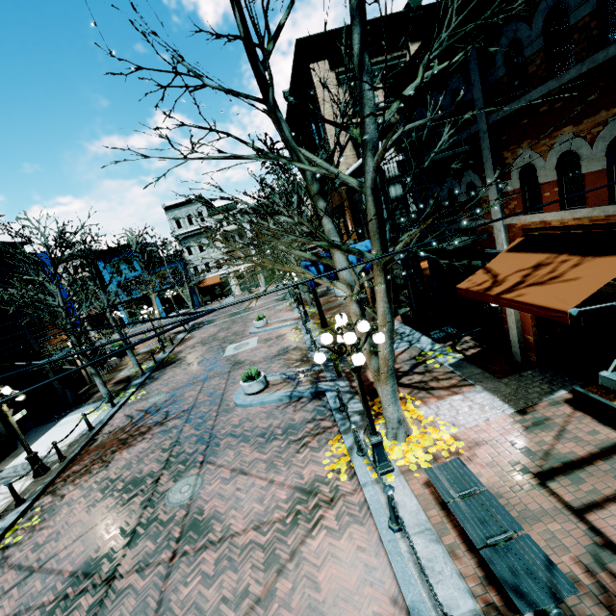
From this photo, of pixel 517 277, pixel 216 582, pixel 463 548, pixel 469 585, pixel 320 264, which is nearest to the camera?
pixel 469 585

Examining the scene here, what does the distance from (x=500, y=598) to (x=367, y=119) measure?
284 inches

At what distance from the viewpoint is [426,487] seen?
6113 mm

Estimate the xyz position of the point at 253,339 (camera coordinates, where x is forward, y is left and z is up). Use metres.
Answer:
(20.25, 3.58, -2.06)

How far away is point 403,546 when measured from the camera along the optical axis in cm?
516

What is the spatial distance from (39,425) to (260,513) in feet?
52.1

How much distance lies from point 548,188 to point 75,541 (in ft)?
45.7

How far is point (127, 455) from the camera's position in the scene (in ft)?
35.7

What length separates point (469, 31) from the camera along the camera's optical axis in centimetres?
709

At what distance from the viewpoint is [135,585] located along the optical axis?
19.9 feet

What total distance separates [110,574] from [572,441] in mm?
9892

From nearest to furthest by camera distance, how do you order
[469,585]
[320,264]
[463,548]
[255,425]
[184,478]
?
[469,585]
[463,548]
[184,478]
[255,425]
[320,264]

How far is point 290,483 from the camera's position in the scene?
7414mm

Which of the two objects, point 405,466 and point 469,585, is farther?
point 405,466

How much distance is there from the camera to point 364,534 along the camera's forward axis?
5695mm

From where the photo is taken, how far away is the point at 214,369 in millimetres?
16953

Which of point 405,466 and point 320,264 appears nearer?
point 405,466

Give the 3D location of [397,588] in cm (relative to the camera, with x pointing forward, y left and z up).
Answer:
(474, -139, -432)

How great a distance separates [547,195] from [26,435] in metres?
22.8

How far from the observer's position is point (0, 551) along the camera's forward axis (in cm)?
813

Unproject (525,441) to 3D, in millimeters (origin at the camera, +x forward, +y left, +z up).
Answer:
(6465, -4556, -2798)

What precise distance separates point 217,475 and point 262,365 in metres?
7.15

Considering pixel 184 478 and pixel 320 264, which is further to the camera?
pixel 320 264
